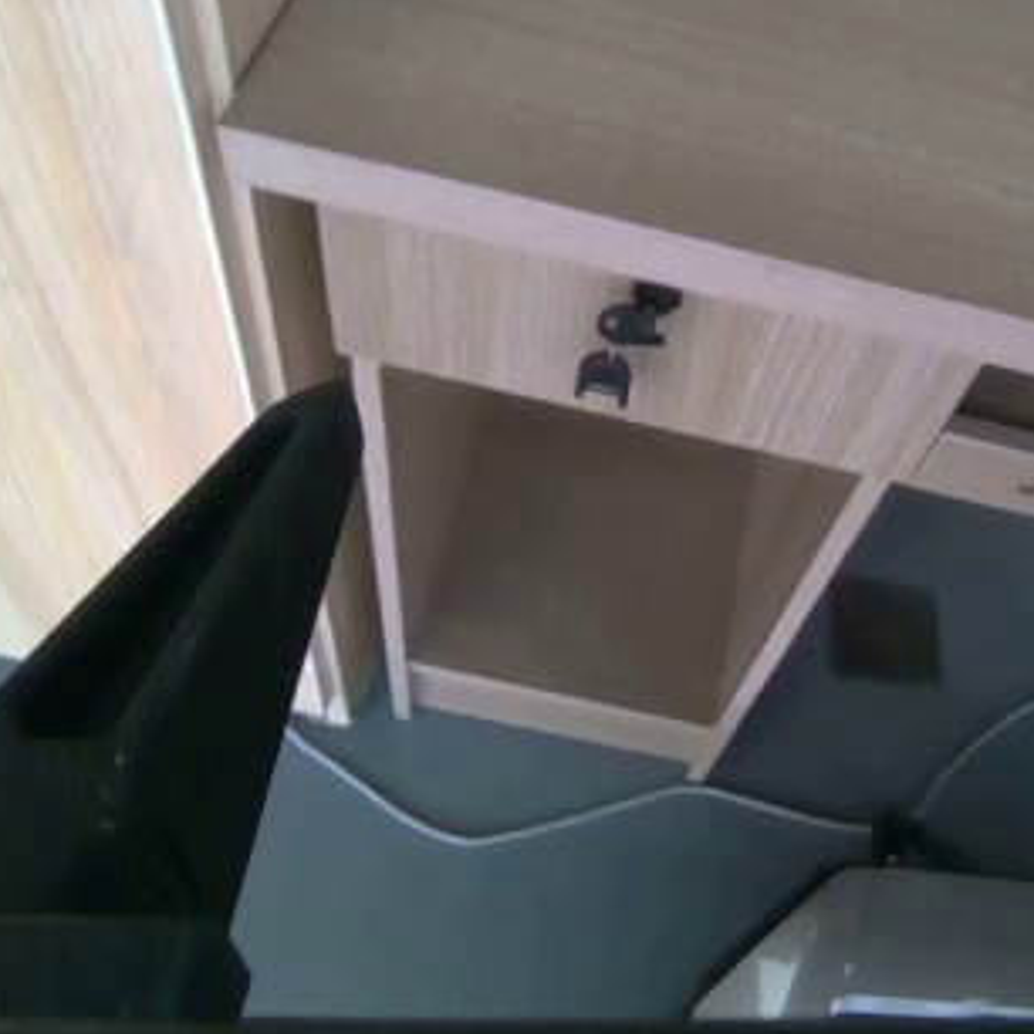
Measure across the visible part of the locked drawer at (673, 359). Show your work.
True size ≈ 25.5 cm
Edge pixels: (330, 279), (939, 422)
Apparent size = √((939 - 330)² + (422 - 279)²) = 626 px
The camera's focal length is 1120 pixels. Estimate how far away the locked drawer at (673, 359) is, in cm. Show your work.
Distance from the camera = focal length × true size / apparent size = 1120 × 25.5 / 626 = 45.6 cm
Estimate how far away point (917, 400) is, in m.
0.45
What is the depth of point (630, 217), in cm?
39.6
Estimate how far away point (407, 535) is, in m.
0.65
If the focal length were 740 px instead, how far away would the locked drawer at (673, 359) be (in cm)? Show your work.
Distance from the camera = focal length × true size / apparent size = 740 × 25.5 / 626 = 30.1 cm
